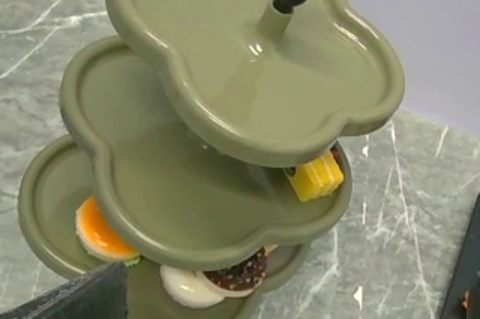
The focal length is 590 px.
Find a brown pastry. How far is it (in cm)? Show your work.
Position in the image: (242, 277)
Edges: (217, 285), (265, 266)
Apparent size = √((265 − 217)² + (285 − 266)²) = 52 px
True size ≈ 4.8 cm
Depth = focal length × true size / apparent size = 590 × 4.8 / 52 = 54.5 cm
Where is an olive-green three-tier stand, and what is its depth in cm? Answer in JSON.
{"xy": [239, 65], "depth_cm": 37.1}
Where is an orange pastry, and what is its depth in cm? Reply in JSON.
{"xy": [102, 243], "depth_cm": 50.6}
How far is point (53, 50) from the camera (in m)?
0.62
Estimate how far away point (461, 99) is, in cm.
79.1
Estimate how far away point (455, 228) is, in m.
0.74
